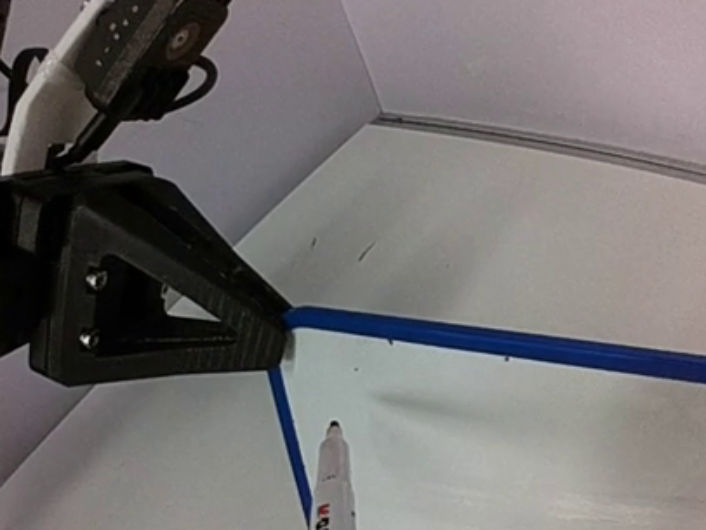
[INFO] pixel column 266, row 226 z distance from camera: 63.5 cm
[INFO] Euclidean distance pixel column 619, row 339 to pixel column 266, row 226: 38.3 cm
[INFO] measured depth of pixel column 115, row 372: 18.9 cm
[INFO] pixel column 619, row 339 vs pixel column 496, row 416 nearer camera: pixel column 496, row 416
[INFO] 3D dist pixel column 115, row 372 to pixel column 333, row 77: 57.7 cm
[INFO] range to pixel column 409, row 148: 65.7 cm
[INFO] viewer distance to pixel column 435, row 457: 18.0 cm
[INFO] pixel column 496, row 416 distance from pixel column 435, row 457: 2.7 cm
